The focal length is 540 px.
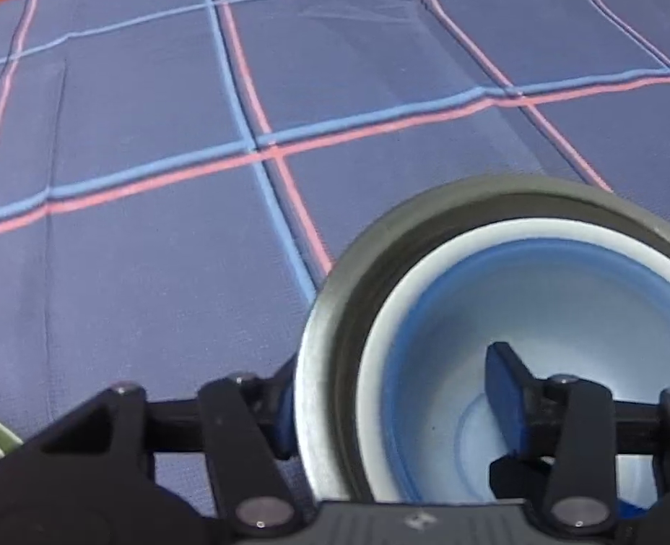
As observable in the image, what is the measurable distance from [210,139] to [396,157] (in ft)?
0.301

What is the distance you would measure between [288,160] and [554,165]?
131mm

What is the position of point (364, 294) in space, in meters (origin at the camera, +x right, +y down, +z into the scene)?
(0.007, 0.005, 0.126)

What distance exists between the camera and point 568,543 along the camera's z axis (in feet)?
0.180

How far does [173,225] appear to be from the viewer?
0.222m

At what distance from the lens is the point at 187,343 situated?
0.622ft

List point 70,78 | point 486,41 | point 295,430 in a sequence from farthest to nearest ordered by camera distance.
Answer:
point 486,41 → point 70,78 → point 295,430

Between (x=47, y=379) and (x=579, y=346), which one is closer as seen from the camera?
(x=579, y=346)

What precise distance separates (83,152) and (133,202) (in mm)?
51

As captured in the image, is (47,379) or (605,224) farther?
(47,379)

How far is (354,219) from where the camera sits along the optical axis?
0.740ft

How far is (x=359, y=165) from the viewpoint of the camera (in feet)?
0.804

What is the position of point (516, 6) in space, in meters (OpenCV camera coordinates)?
(0.133, -0.201, 0.354)

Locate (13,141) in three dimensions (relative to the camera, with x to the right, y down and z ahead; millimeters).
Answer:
(-182, -66, 254)

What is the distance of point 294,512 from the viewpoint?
6.5 cm

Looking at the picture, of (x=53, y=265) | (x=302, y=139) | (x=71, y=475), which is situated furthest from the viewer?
(x=302, y=139)

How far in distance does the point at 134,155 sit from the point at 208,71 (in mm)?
76

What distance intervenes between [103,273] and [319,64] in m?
0.172

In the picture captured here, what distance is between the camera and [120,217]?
0.224 meters

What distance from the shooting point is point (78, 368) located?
18.1 cm

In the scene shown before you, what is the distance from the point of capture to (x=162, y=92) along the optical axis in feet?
0.908

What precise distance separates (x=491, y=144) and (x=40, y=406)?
0.766 feet
